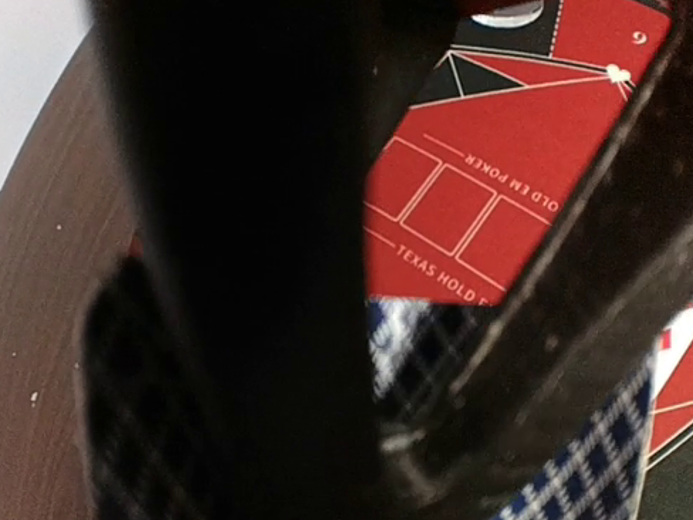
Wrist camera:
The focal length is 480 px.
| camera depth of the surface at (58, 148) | 39.0 cm |
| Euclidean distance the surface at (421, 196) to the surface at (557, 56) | 13.8 cm |
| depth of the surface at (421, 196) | 26.6 cm |
